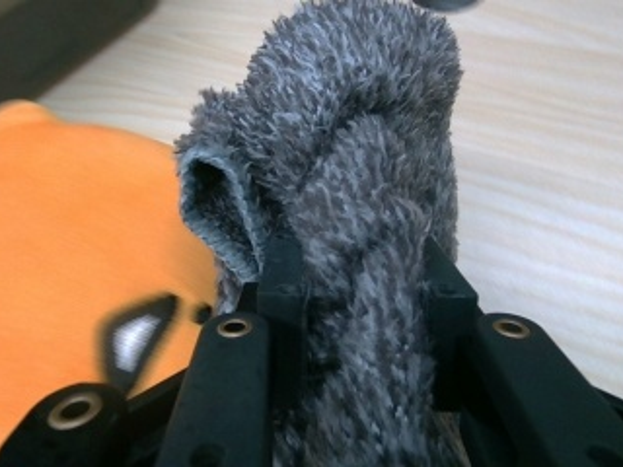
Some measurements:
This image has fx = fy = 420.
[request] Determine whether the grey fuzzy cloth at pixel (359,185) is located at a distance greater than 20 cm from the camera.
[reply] No.
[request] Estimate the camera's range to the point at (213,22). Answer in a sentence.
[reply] The camera is 30.5 cm from the point at (213,22).
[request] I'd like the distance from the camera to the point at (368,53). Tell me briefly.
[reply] Depth: 8.9 cm.
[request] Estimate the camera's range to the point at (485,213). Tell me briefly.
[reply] About 20.1 cm.
